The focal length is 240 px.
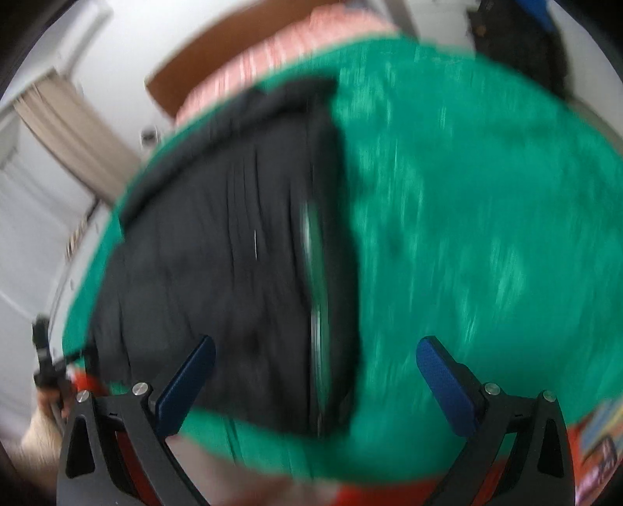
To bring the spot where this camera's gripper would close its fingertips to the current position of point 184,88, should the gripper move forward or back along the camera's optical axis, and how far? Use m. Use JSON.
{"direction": "forward", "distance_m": 1.107}

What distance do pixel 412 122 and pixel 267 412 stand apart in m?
0.29

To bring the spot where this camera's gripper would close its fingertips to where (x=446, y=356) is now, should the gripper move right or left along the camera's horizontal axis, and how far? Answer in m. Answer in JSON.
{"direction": "right", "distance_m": 0.051}

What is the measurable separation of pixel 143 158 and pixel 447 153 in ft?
8.60

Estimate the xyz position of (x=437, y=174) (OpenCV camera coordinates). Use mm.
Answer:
(97, -74, 162)

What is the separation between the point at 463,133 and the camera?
165 millimetres

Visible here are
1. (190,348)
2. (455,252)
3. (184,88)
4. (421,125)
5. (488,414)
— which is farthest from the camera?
(184,88)

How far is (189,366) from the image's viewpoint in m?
0.08

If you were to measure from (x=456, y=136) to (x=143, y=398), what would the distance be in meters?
0.27

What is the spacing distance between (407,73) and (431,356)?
376 millimetres

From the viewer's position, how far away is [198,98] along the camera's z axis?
113.4cm

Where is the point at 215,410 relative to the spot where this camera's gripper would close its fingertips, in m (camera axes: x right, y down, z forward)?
(-0.089, 0.090, 0.045)

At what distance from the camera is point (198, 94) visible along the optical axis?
1.17 meters

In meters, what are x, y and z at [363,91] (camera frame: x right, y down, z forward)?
(0.070, -0.251, 0.269)

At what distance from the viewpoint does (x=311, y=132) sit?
8.27 inches

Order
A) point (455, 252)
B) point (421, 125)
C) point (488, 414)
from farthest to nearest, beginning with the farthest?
1. point (421, 125)
2. point (455, 252)
3. point (488, 414)

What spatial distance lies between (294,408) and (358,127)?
11.06 inches

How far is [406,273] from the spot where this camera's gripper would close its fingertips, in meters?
0.07

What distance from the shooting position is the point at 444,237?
147 millimetres

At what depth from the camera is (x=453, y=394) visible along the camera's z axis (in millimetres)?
65

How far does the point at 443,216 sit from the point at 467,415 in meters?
0.14

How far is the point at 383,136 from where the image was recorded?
0.21 metres

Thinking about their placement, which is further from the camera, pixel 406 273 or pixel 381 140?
pixel 381 140

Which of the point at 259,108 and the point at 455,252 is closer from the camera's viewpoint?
the point at 455,252

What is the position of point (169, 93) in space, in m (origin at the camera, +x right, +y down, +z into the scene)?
(-1.125, -1.360, 1.244)

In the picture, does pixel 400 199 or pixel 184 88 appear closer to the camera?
pixel 400 199

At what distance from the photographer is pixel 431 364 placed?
0.09 m
